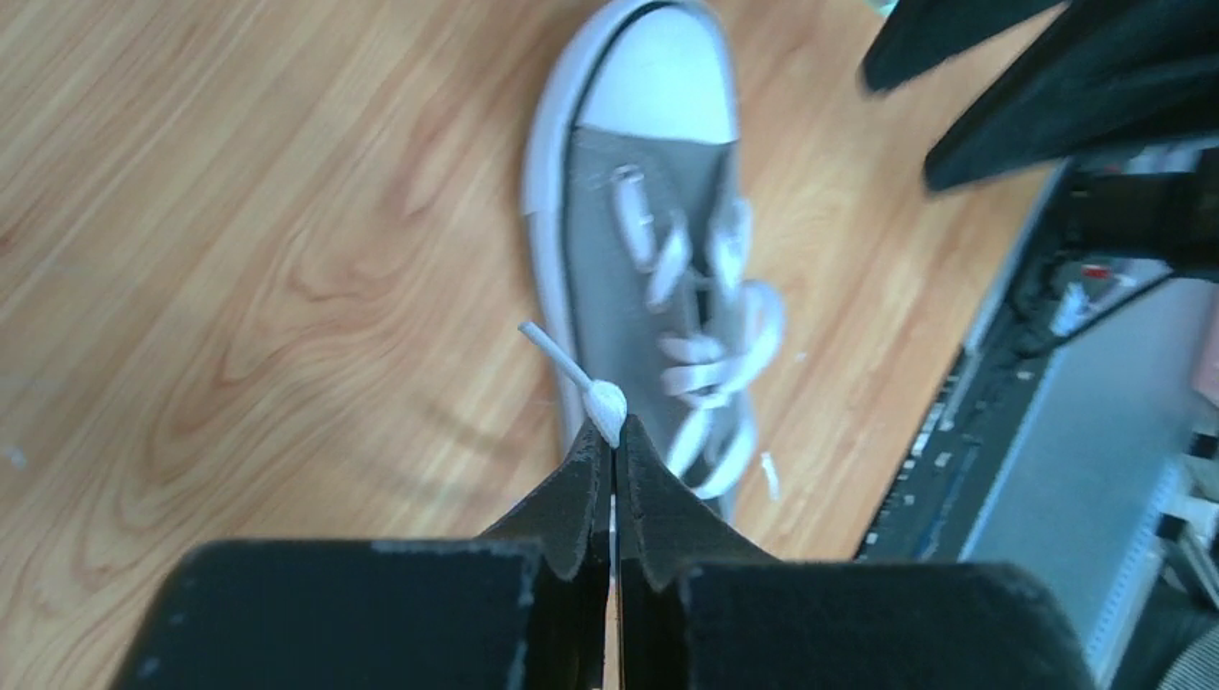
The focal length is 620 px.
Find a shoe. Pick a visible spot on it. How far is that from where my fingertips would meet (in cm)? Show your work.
Where the fingertips would meet: pixel (614, 424), depth ≈ 14.9 cm
Shoe: pixel (666, 327), depth ≈ 23.4 cm
Ahead = object depth − fingertip depth = 23.4 − 14.9 = 8.5 cm
Right of the fingertips ≈ 1.9 cm
Down from the fingertips ≈ -2.7 cm
Total distance = √(ahead² + right² + down²) = √(8.5² + 1.9² + (-2.7)²) = 9.1 cm
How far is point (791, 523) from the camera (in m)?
0.38
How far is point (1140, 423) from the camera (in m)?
0.65
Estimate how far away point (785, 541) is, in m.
0.38
